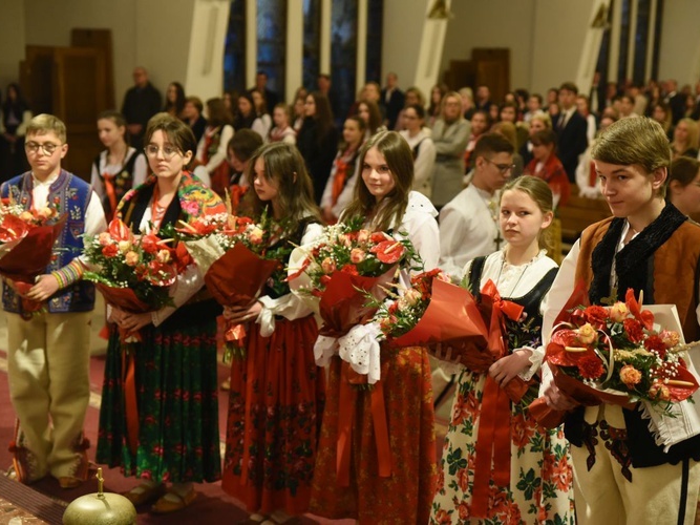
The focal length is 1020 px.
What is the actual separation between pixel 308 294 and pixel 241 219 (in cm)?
43

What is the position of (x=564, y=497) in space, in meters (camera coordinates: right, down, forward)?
(0.66, 0.72, 3.10)

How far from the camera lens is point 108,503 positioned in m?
1.85

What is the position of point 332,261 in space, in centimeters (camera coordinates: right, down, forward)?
(-6, 0, 342)

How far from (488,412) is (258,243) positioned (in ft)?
3.65

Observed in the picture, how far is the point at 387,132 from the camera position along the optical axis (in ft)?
12.1

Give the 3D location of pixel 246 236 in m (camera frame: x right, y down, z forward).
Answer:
(-0.38, -0.09, 3.74)

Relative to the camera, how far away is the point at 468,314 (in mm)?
2992

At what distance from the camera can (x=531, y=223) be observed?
128 inches

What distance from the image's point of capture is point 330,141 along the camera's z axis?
9.11 meters

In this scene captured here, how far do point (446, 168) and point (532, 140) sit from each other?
2.06 metres

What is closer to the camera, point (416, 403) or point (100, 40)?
point (416, 403)

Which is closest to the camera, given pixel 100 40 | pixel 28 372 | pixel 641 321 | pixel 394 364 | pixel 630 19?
pixel 641 321

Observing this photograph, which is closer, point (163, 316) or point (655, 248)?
point (655, 248)

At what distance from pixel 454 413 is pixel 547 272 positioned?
536mm

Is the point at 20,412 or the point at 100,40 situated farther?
the point at 100,40

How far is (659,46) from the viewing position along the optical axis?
25.2 meters

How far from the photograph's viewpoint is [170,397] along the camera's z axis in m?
4.06

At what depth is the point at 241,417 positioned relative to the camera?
13.0 ft

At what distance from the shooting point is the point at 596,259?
263cm

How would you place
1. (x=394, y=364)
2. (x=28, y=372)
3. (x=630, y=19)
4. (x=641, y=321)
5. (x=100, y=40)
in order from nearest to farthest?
1. (x=641, y=321)
2. (x=394, y=364)
3. (x=28, y=372)
4. (x=100, y=40)
5. (x=630, y=19)

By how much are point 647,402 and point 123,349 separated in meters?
2.30

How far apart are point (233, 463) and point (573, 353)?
76.8 inches
